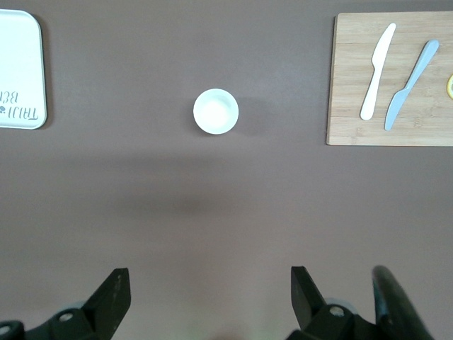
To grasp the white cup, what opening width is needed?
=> About 7.6 centimeters
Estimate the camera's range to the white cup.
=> About 47.5 centimeters
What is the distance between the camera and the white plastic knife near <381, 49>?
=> About 49.4 centimeters
